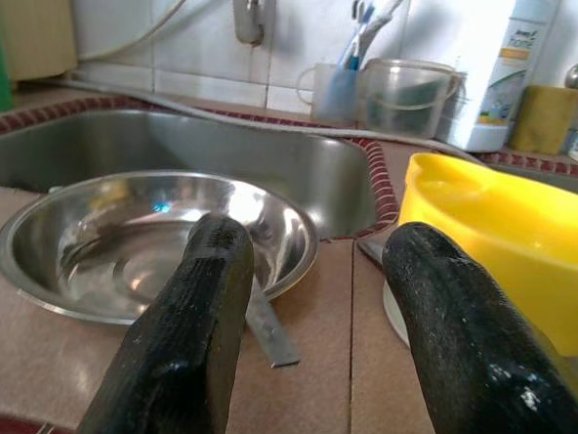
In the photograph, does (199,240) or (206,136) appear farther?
(206,136)

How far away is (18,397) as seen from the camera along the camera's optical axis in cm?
13.7

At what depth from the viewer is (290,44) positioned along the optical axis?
590mm

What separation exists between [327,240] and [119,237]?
12.8 centimetres

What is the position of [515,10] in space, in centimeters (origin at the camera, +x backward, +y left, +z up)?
(-44.4, -26.0, 23.8)

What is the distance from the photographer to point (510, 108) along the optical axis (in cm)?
50.8

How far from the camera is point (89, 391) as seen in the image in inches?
5.59

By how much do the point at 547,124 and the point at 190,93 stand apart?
0.54 metres

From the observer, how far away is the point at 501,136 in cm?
52.0

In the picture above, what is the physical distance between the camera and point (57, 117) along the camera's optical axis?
492 millimetres

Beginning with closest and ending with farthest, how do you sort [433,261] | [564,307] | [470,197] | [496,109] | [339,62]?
[433,261] → [564,307] → [470,197] → [496,109] → [339,62]

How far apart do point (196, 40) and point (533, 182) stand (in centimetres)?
54.4

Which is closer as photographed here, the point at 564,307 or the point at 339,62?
the point at 564,307

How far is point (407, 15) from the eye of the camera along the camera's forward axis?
552 millimetres

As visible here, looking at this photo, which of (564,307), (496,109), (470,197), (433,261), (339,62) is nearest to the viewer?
(433,261)

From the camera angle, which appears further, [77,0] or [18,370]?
[77,0]

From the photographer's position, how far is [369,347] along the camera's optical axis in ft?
0.58

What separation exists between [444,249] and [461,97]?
0.49m

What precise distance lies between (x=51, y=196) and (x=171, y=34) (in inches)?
19.16

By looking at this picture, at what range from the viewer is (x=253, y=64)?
2.001ft

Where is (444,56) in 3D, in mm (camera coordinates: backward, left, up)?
(-564, -227, 234)

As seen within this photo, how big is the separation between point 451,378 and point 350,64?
1.700 ft

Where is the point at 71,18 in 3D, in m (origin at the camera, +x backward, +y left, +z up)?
(-0.611, 0.342, 0.313)
